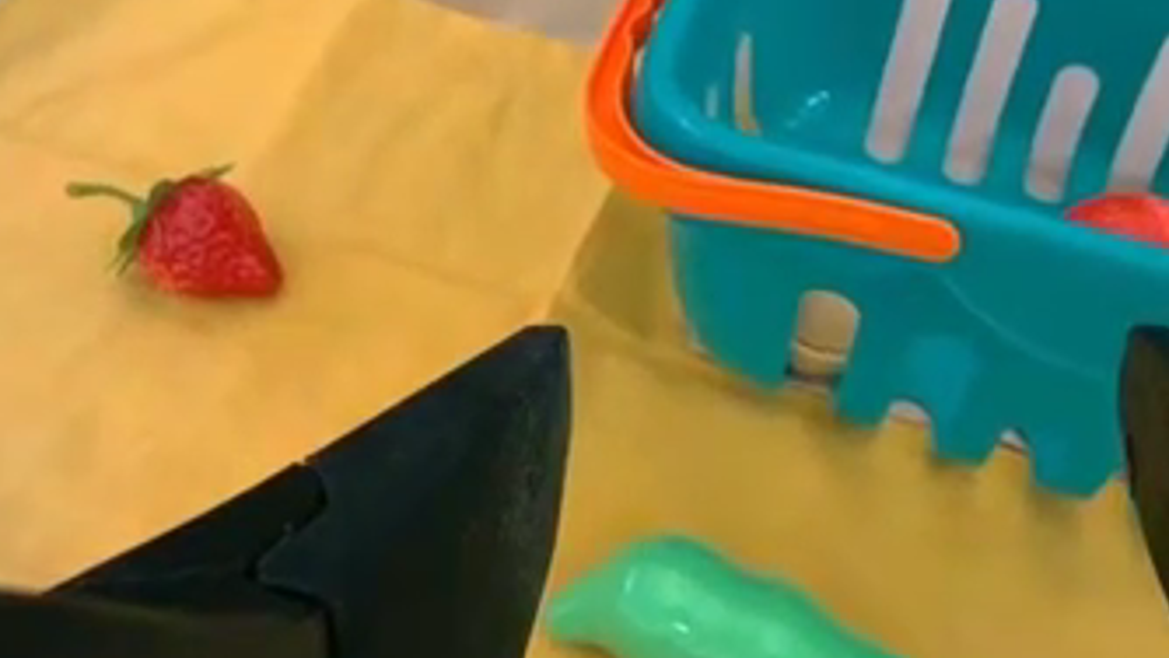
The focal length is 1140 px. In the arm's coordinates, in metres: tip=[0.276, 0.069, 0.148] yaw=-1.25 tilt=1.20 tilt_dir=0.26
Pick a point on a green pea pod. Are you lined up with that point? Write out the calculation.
Green pea pod: at (701, 624)
Where the gripper would land if lowered straight down: below the picture
Offset right in the picture ≈ 0.002 m
Offset up in the picture ≈ 0.039 m
Picture right, in the arm's axes = (cos(yaw), sin(yaw)) = (cos(-1.25), sin(-1.25)) = (0.315, -0.949)
Picture up, in the arm's axes = (-sin(yaw), cos(yaw)) = (0.949, 0.315)
Move = offset right * picture right + offset up * picture up = 0.002 * (0.315, -0.949) + 0.039 * (0.949, 0.315) = (0.038, 0.010) m
Target = tip + move = (0.276, 0.069) + (0.038, 0.010) = (0.314, 0.079) m
Length of the move = sqrt(0.038^2 + 0.010^2) = 0.039 m
Lined up (within 0.02 m)? 0.039 >= 0.02, so no
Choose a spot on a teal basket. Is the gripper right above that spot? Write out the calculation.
Teal basket: at (960, 29)
Where the gripper would land if lowered straight down: below the picture
Offset right in the picture ≈ 0.077 m
Offset up in the picture ≈ 0.221 m
Picture right, in the arm's axes = (cos(yaw), sin(yaw)) = (cos(-1.25), sin(-1.25)) = (0.315, -0.949)
Picture up, in the arm's axes = (-sin(yaw), cos(yaw)) = (0.949, 0.315)
Move = offset right * picture right + offset up * picture up = 0.077 * (0.315, -0.949) + 0.221 * (0.949, 0.315) = (0.234, -0.003) m
Target = tip + move = (0.276, 0.069) + (0.234, -0.003) = (0.510, 0.066) m
Length of the move = sqrt(0.234^2 + (-0.003)^2) = 0.234 m
Lined up (within 0.02 m)? 0.234 >= 0.02, so no
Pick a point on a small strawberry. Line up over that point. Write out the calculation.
Small strawberry: at (197, 246)
Where the gripper would land if lowered straight down: below the picture
Offset right in the picture ≈ -0.125 m
Offset up in the picture ≈ 0.129 m
Picture right, in the arm's axes = (cos(yaw), sin(yaw)) = (cos(-1.25), sin(-1.25)) = (0.315, -0.949)
Picture up, in the arm's axes = (-sin(yaw), cos(yaw)) = (0.949, 0.315)
Move = offset right * picture right + offset up * picture up = -0.125 * (0.315, -0.949) + 0.129 * (0.949, 0.315) = (0.083, 0.159) m
Target = tip + move = (0.276, 0.069) + (0.083, 0.159) = (0.359, 0.228) m
Length of the move = sqrt(0.083^2 + 0.159^2) = 0.179 m
Lined up to begin with (within 0.02 m)? 0.179 >= 0.02, so no
